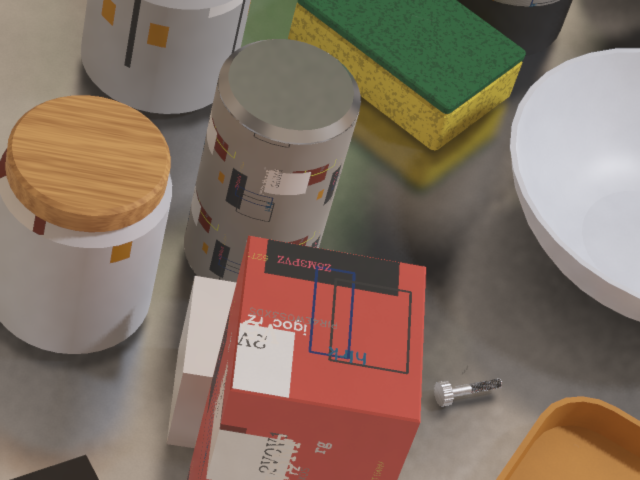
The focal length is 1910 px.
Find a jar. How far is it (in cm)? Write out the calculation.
Pixel: (81, 223)
Opposite edges: (85, 353), (86, 95)
Span in the image = sqrt((86 - 85)**2 + (353 - 95)**2) = 258 px
True span ~ 12.1 cm
Depth = focal length * true span / span in the image = 1910 * 12.1 / 258 = 89.6 cm
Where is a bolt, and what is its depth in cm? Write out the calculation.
Pixel: (450, 392)
Opposite edges: (435, 395), (500, 382)
Span in the image = sqrt((500 - 435)**2 + (395 - 382)**2) = 66 px
True span ~ 3.4 cm
Depth = focal length * true span / span in the image = 1910 * 3.4 / 66 = 98.4 cm
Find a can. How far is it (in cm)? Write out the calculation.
Pixel: (270, 153)
Opposite edges: (203, 148), (338, 178)
Span in the image = sqrt((338 - 203)**2 + (178 - 148)**2) = 138 px
True span ~ 6.5 cm
Depth = focal length * true span / span in the image = 1910 * 6.5 / 138 = 90.0 cm
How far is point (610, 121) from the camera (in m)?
1.036
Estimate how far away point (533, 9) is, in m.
1.064
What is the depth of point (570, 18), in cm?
112.3
